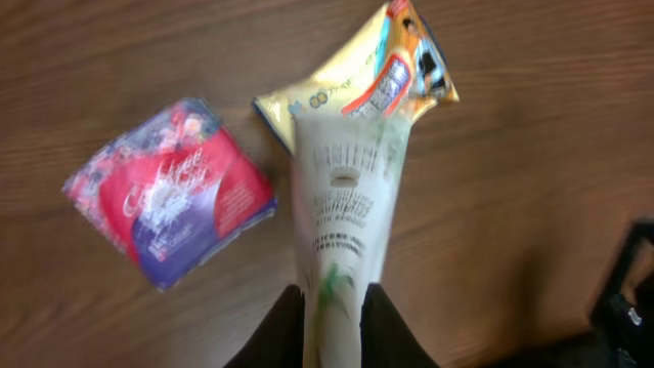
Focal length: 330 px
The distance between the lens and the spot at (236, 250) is 13.8 in.
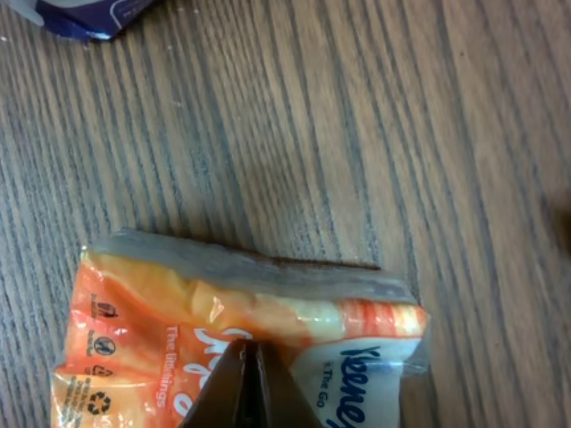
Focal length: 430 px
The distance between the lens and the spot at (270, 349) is 3.5 in.
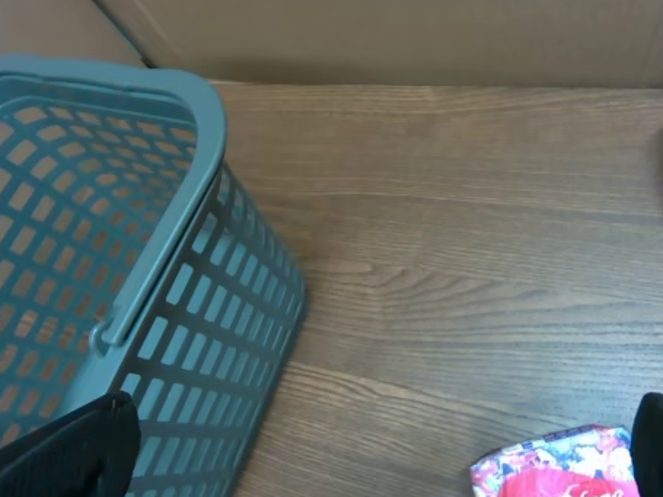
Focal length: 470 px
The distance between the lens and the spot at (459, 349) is 18.2 in.
